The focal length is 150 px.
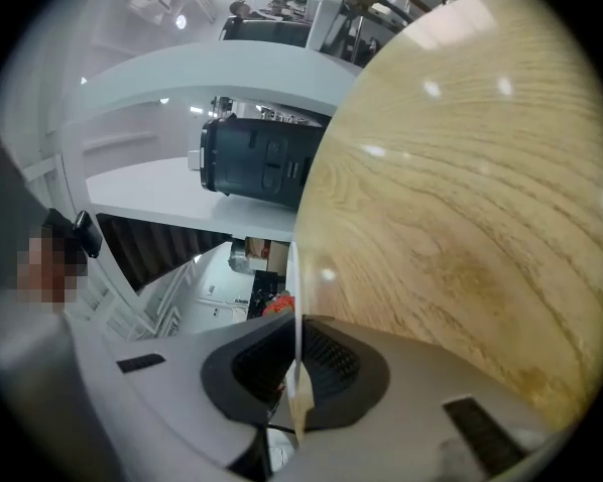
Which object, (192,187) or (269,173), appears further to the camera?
(192,187)

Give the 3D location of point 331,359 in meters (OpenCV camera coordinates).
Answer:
(0.017, 0.069, 0.075)

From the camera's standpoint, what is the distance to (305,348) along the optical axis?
9.8cm

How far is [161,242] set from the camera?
170.6 centimetres

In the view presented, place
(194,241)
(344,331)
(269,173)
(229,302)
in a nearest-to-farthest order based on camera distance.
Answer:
1. (344,331)
2. (269,173)
3. (194,241)
4. (229,302)

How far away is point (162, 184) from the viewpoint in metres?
1.165

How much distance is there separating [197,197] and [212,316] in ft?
9.716

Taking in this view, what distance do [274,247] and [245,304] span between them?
9.530 feet

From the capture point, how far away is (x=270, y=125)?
74.0cm

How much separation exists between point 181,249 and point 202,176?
1.900m

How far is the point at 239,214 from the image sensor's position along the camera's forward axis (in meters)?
1.035

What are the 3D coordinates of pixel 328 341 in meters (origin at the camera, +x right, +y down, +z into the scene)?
(0.015, 0.057, 0.077)

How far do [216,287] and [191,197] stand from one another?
3.052 m

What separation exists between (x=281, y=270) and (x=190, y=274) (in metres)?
3.372

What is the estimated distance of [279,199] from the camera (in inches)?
38.78

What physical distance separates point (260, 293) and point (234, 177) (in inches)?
28.03

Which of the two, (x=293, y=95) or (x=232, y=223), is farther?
(x=232, y=223)

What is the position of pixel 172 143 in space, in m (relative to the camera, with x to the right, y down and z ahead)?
(-3.812, -2.878, 3.187)

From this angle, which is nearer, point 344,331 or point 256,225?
point 344,331

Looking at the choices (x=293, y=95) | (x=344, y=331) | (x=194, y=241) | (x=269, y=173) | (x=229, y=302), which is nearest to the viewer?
(x=344, y=331)

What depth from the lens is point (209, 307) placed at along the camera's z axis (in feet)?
9.937

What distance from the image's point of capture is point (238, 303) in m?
3.306

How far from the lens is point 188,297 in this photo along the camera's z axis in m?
2.969
